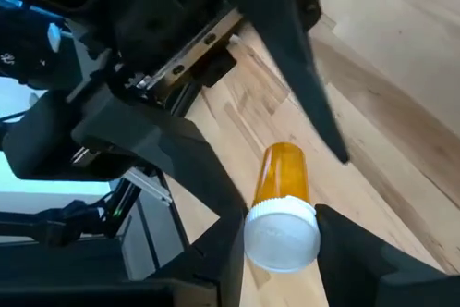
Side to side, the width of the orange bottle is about 20 millimeters.
